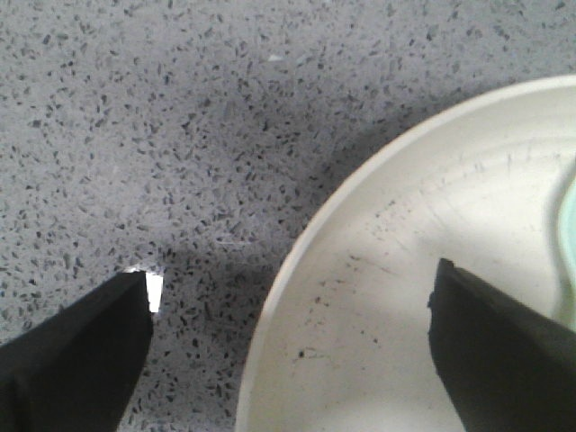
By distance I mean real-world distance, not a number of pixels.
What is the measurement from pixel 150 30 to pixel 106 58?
0.058 ft

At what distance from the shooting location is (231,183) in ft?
0.47

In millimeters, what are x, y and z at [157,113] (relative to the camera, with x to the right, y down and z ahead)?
(-44, -27, 147)

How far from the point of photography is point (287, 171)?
0.14 metres

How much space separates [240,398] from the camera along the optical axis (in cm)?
11.2

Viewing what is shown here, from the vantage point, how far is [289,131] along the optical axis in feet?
0.48

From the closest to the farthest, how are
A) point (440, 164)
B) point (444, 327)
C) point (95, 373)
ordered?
point (95, 373) → point (444, 327) → point (440, 164)

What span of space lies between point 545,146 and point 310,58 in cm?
7.9

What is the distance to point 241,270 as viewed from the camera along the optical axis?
0.465 feet

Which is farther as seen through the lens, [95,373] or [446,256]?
[446,256]

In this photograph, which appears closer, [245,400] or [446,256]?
[245,400]

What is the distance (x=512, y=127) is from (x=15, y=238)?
0.517 ft

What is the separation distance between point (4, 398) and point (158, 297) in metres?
0.08

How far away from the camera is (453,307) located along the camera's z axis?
0.10 m

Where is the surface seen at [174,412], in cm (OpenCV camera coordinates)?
(-3.6, 6.7, 13.8)

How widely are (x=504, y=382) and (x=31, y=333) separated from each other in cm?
8.3

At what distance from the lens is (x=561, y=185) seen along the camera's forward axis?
140 mm

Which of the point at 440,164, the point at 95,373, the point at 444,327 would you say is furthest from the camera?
the point at 440,164

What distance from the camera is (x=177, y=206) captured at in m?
0.14

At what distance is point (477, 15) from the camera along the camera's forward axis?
150 mm

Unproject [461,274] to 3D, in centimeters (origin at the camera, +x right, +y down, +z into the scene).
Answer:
(3.9, 1.8, 9.9)

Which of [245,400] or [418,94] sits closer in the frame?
[245,400]

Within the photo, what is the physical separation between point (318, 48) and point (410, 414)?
121 millimetres
